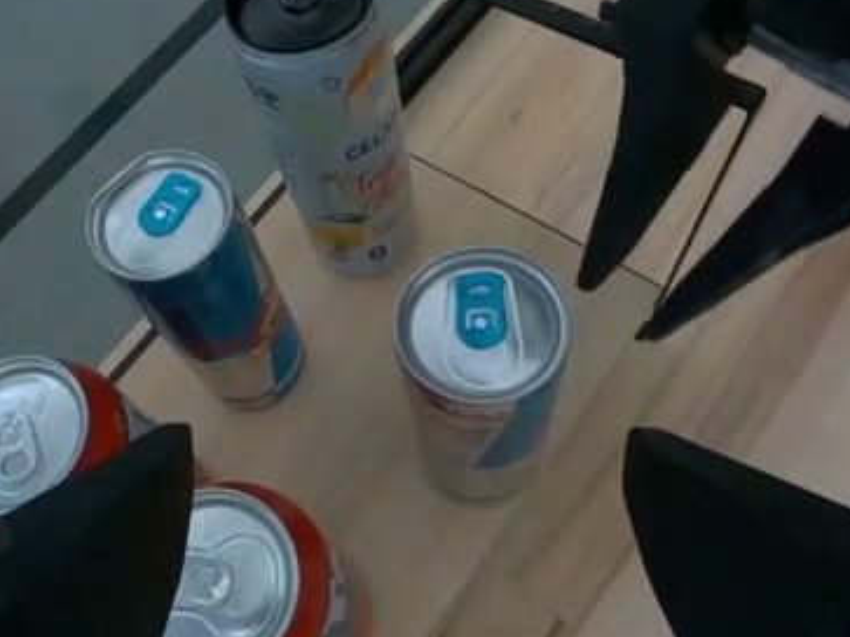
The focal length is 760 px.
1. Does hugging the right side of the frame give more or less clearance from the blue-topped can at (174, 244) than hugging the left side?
More
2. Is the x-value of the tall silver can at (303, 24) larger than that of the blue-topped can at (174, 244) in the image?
Yes
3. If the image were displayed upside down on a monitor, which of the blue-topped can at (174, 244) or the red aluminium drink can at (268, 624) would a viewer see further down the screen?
The blue-topped can
